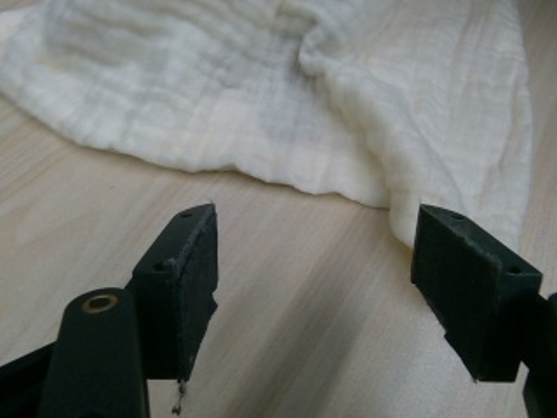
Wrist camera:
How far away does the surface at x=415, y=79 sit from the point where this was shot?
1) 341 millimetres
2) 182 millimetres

2

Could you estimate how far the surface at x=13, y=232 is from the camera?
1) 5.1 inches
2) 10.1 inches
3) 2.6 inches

1

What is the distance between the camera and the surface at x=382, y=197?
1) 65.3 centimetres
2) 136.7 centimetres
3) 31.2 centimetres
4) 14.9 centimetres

4

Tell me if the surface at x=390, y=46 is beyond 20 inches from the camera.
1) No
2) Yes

1

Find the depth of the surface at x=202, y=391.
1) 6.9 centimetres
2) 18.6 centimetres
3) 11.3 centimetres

3

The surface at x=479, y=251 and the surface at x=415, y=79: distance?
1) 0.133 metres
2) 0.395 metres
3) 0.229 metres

1

